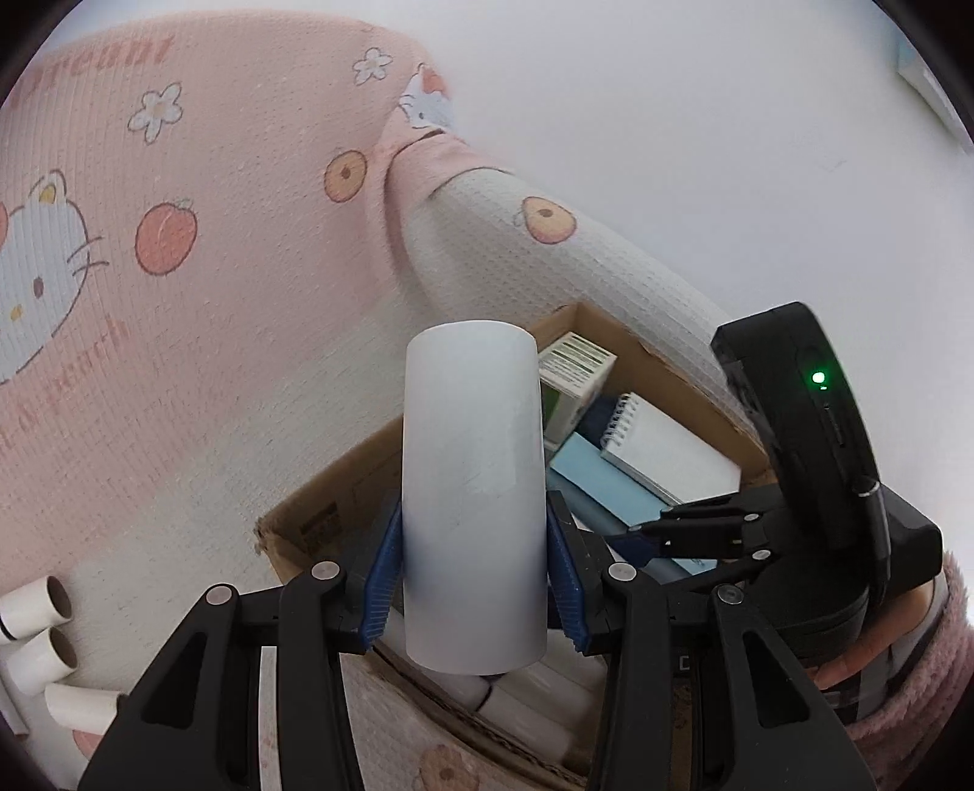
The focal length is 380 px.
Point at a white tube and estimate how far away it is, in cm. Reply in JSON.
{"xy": [472, 429], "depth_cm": 10.3}
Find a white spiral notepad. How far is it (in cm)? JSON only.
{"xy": [644, 440], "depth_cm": 27.9}
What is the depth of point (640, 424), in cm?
28.9
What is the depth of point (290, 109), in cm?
26.1
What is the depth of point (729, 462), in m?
0.29
